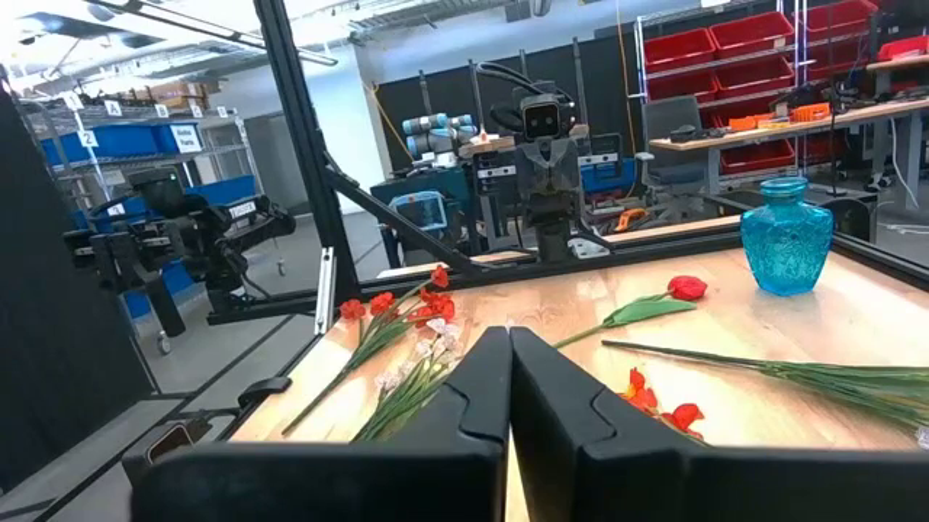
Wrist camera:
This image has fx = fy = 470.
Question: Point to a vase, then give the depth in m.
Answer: (787, 234), 0.505 m

